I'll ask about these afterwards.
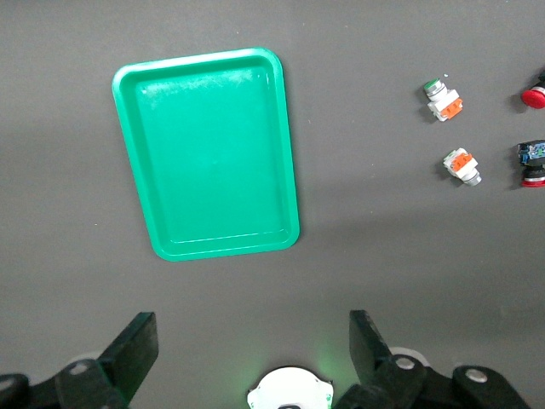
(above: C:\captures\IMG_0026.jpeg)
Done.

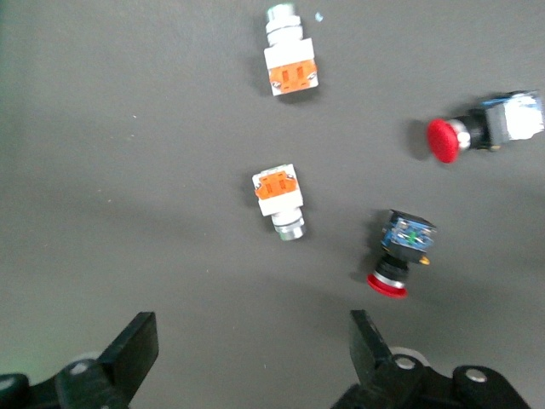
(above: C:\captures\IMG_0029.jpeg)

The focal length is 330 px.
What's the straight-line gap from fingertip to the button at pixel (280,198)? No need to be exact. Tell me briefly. Something like 137 millimeters.
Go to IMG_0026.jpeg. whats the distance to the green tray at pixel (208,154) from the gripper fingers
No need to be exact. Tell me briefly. Something like 440 millimeters.
